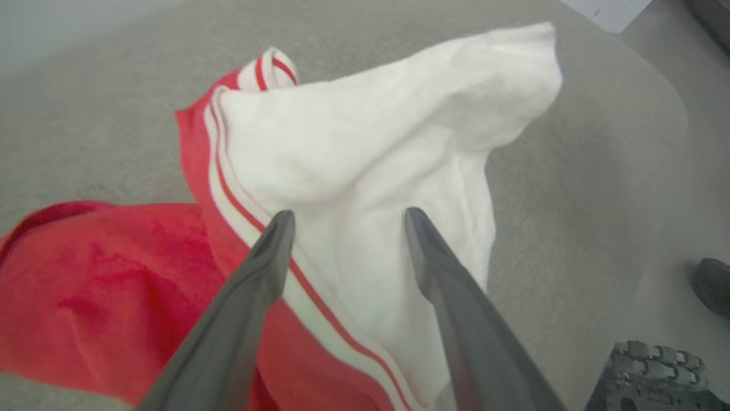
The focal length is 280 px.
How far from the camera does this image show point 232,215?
11.0 centimetres

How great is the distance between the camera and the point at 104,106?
0.628ft

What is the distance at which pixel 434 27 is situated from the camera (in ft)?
0.922

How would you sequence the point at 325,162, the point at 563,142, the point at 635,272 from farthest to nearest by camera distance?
1. the point at 563,142
2. the point at 635,272
3. the point at 325,162

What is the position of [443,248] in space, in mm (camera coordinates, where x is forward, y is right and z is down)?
(82, 24, 15)

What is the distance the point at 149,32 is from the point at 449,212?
0.297 m

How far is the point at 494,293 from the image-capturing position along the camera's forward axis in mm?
174

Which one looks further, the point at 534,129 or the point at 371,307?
the point at 534,129

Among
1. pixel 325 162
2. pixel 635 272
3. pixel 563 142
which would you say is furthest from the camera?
pixel 563 142

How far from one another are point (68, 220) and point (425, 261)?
176 mm

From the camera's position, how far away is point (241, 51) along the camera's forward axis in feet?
0.756

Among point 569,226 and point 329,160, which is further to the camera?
point 569,226

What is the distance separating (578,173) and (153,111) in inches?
13.17

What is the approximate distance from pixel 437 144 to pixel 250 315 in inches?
3.28

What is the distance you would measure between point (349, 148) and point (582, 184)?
225 mm

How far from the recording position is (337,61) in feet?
0.772

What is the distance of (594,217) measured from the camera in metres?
0.218

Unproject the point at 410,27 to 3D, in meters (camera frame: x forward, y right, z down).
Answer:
(0.275, 0.047, -0.169)

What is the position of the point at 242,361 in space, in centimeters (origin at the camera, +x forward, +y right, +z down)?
(6.2, -2.7, 3.7)

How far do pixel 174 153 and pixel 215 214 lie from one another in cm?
9.8

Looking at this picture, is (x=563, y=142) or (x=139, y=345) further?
(x=563, y=142)

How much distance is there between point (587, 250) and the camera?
20.5cm

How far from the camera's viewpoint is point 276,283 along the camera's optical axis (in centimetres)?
8.1
